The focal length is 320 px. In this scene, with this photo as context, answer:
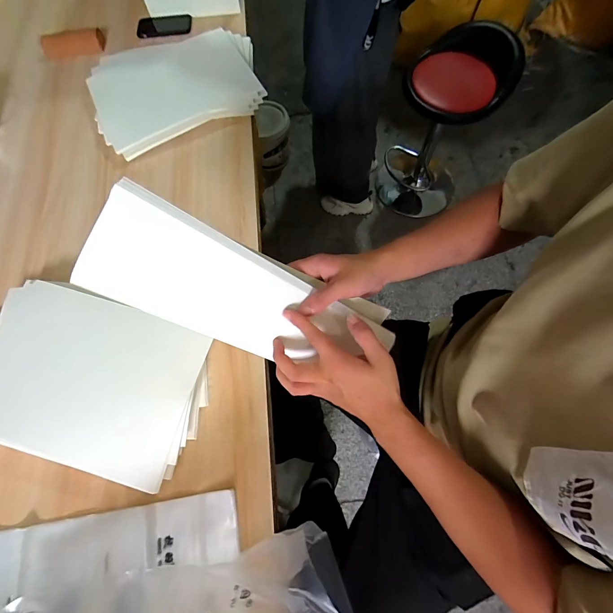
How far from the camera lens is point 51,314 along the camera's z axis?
59.3 centimetres

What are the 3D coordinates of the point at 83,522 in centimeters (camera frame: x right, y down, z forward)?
(-34.5, 33.5, 50.1)

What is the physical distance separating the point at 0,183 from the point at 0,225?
0.364 ft

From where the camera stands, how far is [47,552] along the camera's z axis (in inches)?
18.98

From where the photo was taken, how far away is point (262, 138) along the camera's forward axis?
152.7cm

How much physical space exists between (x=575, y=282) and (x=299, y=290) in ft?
0.86

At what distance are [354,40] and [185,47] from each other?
19.09 inches

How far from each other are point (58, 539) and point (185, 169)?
73.0 centimetres

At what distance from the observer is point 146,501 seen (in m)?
0.51

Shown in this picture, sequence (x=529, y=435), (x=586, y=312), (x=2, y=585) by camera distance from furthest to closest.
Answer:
1. (x=2, y=585)
2. (x=529, y=435)
3. (x=586, y=312)

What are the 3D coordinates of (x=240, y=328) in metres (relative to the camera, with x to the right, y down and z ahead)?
(-0.081, 0.027, 0.396)

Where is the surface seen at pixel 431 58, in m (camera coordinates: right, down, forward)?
(0.440, -0.870, 1.135)

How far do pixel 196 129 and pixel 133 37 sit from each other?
1.555ft

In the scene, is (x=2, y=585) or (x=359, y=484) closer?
(x=2, y=585)

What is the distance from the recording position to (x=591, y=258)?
0.27 m

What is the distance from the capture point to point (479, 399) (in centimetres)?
37.8

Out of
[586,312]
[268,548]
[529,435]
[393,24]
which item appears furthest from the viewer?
[393,24]

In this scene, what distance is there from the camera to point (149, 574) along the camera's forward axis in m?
0.43

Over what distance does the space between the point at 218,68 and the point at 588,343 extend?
0.94 meters

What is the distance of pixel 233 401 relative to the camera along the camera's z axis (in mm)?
552

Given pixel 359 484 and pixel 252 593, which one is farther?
pixel 359 484

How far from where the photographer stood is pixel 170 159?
2.485 feet

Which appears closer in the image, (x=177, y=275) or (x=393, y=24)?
(x=177, y=275)
